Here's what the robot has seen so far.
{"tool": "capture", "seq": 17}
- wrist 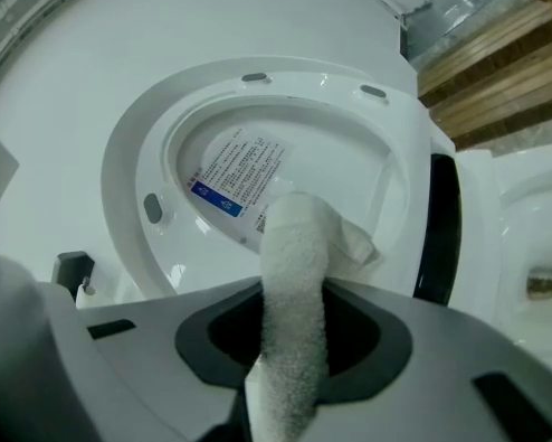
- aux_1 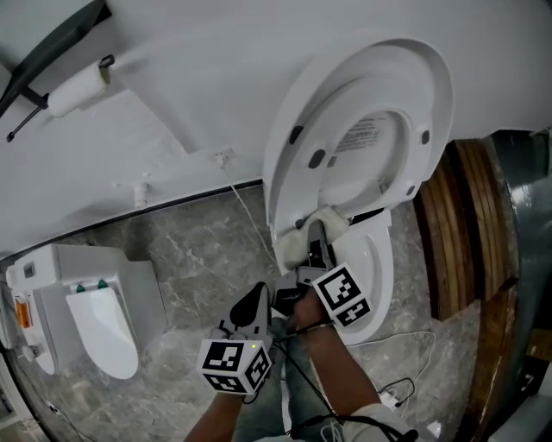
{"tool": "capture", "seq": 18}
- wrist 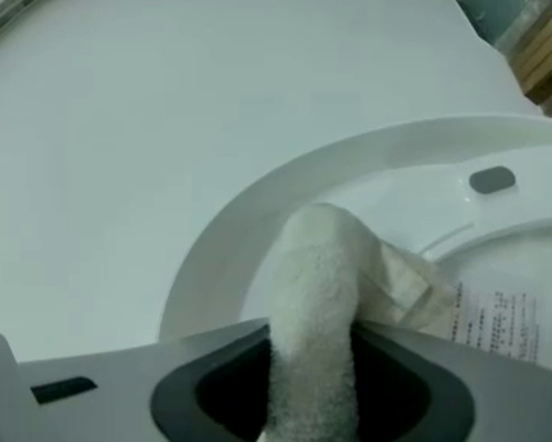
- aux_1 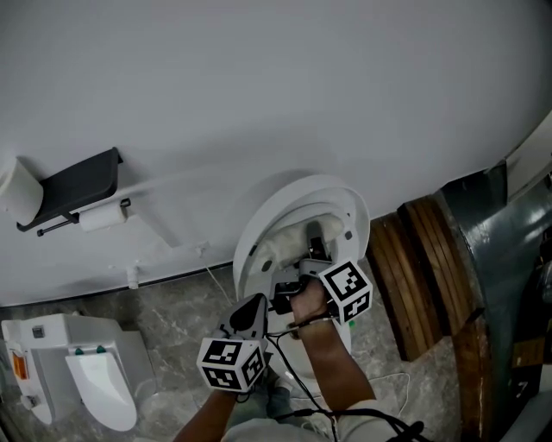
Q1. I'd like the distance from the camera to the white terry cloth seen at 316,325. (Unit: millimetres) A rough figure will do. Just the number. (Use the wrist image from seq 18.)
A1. 89

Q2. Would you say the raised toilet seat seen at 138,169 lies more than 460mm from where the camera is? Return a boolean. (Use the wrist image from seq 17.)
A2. false

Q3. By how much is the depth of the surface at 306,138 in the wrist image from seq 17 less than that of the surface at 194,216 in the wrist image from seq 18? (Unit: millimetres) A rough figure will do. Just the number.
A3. 63

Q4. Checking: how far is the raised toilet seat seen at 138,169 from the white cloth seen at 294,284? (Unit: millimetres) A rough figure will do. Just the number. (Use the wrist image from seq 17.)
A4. 239

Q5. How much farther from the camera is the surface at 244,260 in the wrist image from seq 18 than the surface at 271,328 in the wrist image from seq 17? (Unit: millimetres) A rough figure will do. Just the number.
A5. 78

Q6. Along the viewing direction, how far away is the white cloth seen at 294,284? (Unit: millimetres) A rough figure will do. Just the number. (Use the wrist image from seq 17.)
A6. 94

